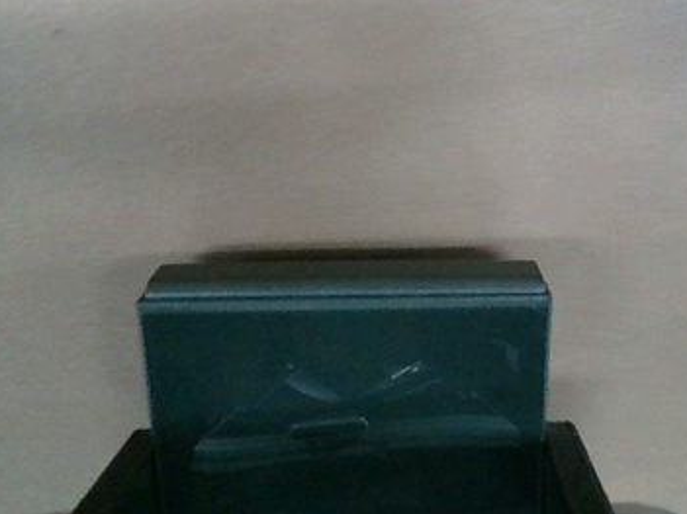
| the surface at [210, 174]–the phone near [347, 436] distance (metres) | 0.054 |
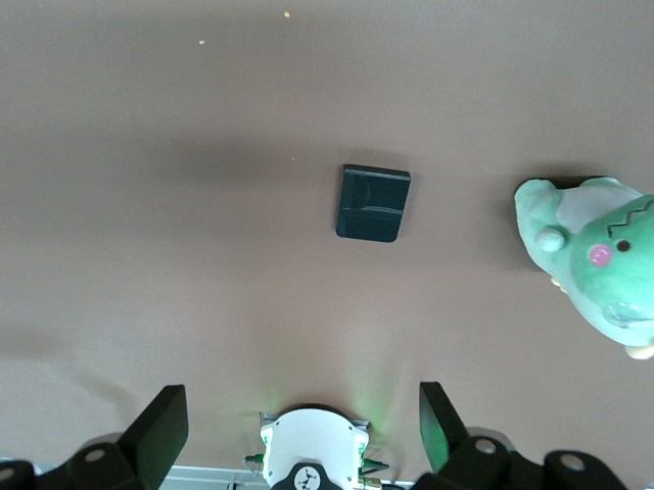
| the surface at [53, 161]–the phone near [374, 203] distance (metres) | 0.360 |
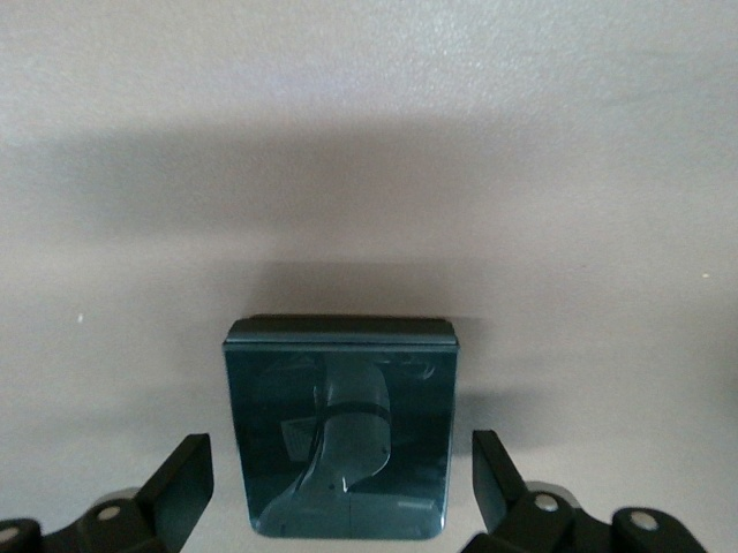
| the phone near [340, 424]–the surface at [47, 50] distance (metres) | 0.135 |
